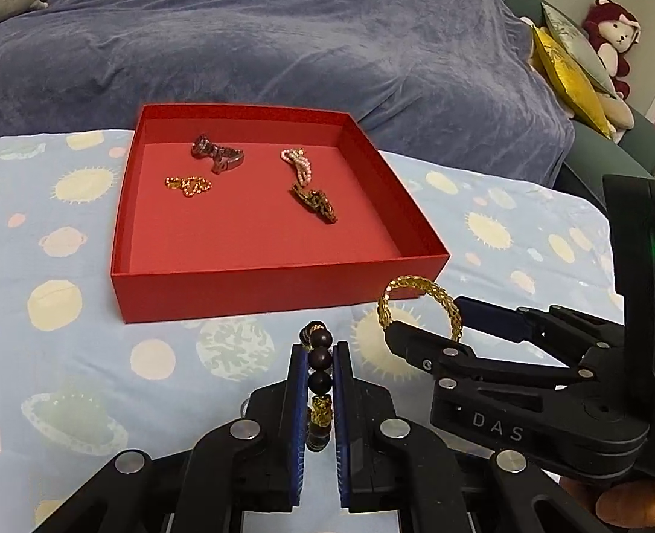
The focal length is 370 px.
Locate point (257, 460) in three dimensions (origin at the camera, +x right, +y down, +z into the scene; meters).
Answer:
(-0.014, 0.040, 0.070)

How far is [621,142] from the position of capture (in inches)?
55.21

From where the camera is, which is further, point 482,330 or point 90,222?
point 90,222

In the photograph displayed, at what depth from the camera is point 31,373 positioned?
176 mm

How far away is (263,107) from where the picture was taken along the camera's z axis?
0.384 m

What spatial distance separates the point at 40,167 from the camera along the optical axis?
297 mm

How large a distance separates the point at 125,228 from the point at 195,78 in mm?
608

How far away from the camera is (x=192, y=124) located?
0.369 meters

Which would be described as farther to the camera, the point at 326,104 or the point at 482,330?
the point at 326,104

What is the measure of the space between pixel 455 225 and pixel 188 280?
0.308 meters

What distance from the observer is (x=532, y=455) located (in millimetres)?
104

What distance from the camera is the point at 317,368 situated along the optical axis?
0.119 m

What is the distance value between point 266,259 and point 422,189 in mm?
237

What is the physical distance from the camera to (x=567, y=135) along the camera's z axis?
3.471ft

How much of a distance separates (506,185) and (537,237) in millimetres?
121

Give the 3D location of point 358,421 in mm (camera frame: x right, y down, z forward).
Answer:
(7, 35, 80)

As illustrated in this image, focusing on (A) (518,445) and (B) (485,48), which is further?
(B) (485,48)
